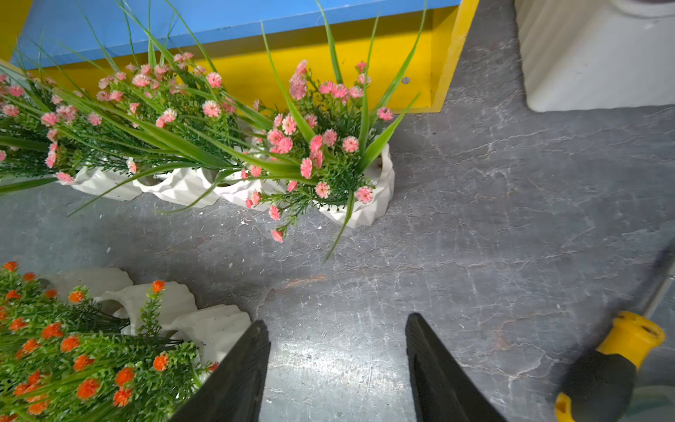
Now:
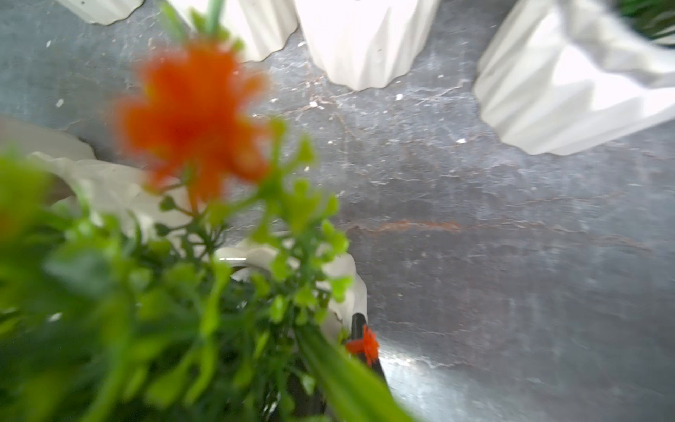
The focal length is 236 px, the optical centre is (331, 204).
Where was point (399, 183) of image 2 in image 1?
[291, 258]
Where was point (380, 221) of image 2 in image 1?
[284, 282]
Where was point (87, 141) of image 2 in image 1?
[124, 269]
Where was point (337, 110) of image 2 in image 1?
[255, 223]
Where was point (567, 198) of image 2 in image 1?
[377, 248]
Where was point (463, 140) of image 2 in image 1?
[320, 227]
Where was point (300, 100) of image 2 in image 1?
[235, 222]
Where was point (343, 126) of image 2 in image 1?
[259, 231]
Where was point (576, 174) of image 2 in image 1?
[379, 234]
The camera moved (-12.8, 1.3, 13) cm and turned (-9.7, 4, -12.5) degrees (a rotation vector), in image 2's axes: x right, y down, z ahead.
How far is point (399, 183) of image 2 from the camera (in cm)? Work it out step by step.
Same point in image 1: (291, 258)
Lens distortion: small
Without the rotation = (291, 258) rotated by (9.7, -4, 12.5) degrees = (268, 206)
Disparity in x = 268 - 399 = -131 px
Pixels from centre = 268 - 331 = -63 px
Depth = (focal length * move right - pixels from centre * move ahead) / disparity = (236 * (-12.8) - (-63) * 13) / (-131) = (-3020.8 - (-819)) / (-131) = -2201.8 / (-131) = 16.8 cm
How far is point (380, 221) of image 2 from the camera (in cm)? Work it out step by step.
Same point in image 1: (284, 282)
Lens distortion: small
Without the rotation = (284, 282) rotated by (9.7, -4, 12.5) degrees = (257, 228)
Disparity in x = 257 - 380 = -123 px
Pixels from centre = 257 - 331 = -74 px
Depth = (focal length * move right - pixels from centre * move ahead) / disparity = (236 * (-12.8) - (-74) * 13) / (-123) = (-3020.8 - (-962)) / (-123) = -2058.8 / (-123) = 16.7 cm
